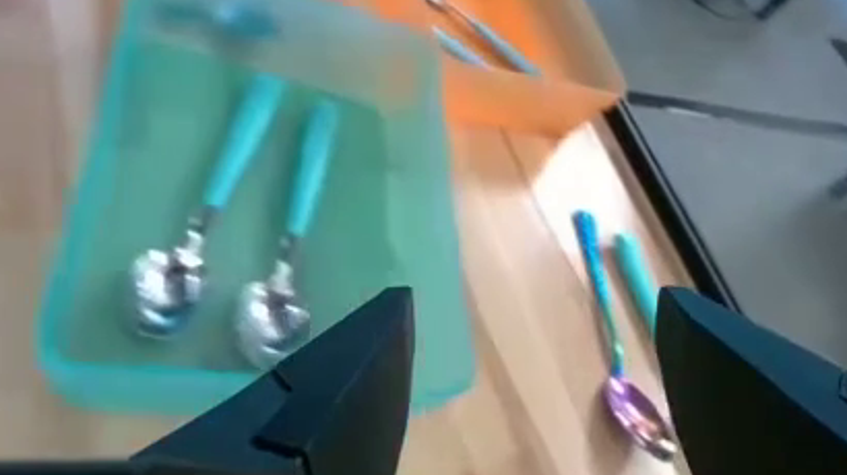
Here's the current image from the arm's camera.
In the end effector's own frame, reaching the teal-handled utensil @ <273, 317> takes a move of 4.8 inches left, 4.6 inches down and 8.3 inches forward.
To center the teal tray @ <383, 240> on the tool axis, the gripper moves 3.1 inches left and 4.4 inches down.
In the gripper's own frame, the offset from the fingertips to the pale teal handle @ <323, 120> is 4.7 inches left, 1.7 inches down and 13.3 inches forward.
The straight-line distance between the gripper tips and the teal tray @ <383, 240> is 12.9 inches.
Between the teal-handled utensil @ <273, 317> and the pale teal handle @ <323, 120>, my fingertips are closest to the teal-handled utensil.
